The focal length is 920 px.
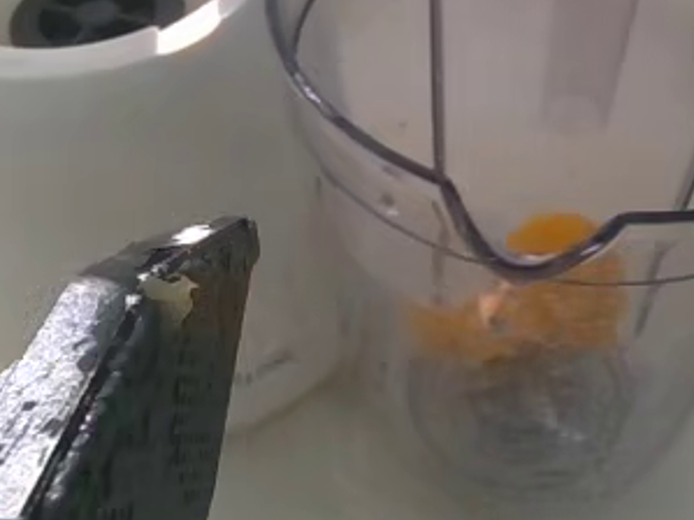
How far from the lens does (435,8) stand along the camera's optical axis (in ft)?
0.806

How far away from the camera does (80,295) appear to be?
7.5 centimetres

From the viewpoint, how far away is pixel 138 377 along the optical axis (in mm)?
70

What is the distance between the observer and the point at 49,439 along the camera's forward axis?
63 millimetres

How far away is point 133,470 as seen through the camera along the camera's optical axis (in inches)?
2.74

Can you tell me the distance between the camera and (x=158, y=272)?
81 millimetres

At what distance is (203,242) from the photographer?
9.1cm

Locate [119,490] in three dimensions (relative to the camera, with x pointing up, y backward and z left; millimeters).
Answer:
(-16, -68, 16)

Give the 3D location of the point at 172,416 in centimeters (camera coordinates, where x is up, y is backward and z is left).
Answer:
(-1.2, -7.7, 1.4)

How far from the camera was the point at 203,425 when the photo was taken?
85 mm

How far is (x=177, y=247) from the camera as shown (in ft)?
0.291
